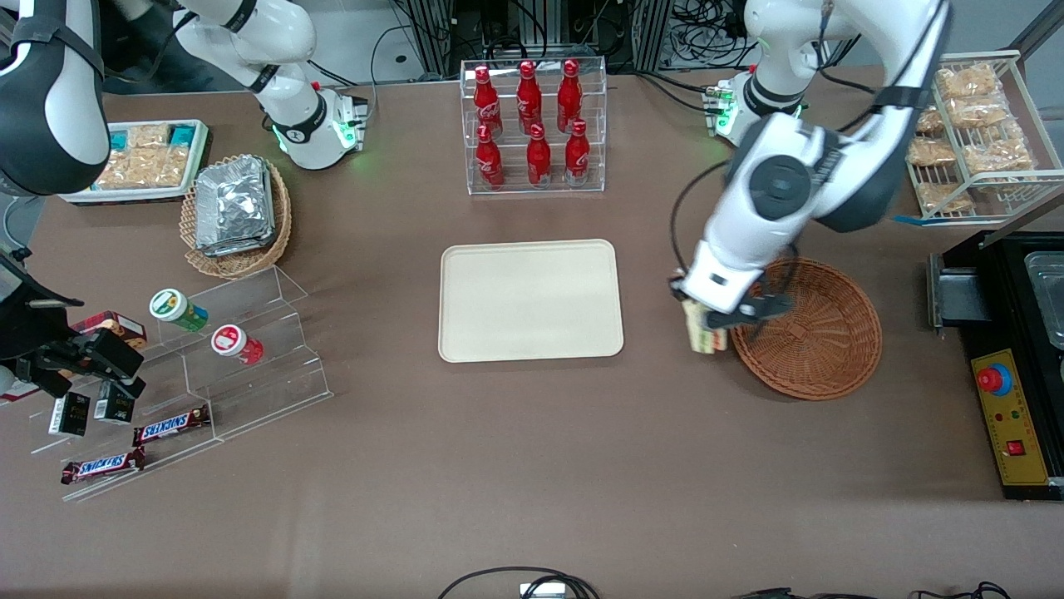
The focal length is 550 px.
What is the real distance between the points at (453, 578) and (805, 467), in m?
0.662
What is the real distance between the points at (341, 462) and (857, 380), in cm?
97.3
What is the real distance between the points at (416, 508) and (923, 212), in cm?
120.5
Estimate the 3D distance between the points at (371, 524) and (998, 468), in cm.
112.9
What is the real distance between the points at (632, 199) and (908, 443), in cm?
71.1
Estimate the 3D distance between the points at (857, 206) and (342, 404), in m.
0.930
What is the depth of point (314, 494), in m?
1.021
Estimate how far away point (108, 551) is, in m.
0.996
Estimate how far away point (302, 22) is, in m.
0.967
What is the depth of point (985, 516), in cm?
95.6
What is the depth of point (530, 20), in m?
2.066
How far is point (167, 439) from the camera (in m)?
1.059
